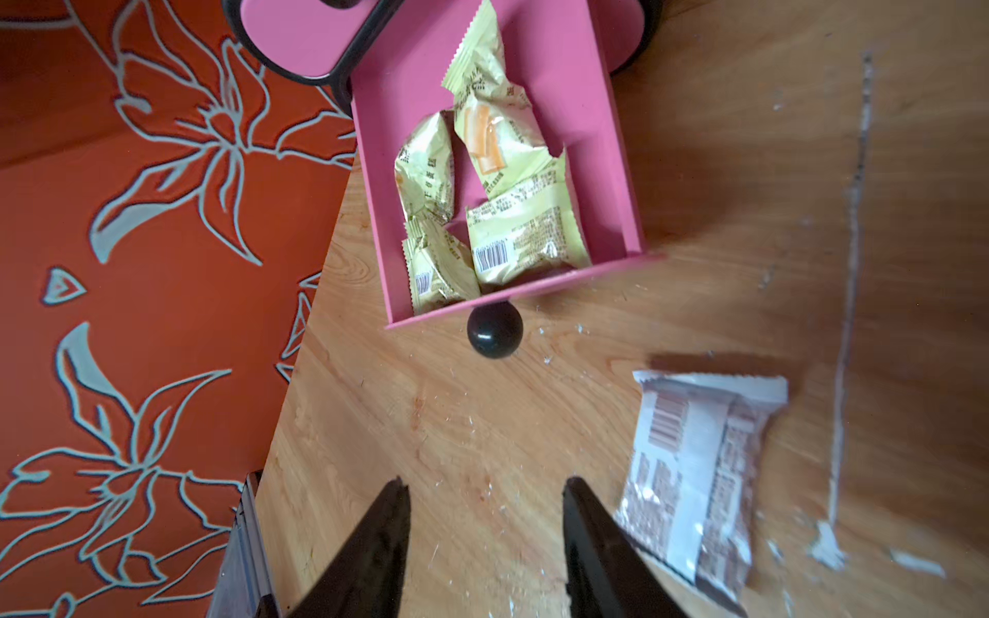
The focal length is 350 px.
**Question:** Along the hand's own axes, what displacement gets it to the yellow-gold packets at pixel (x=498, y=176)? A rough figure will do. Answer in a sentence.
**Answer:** 1 centimeter right, 6 centimeters up and 13 centimeters forward to get there.

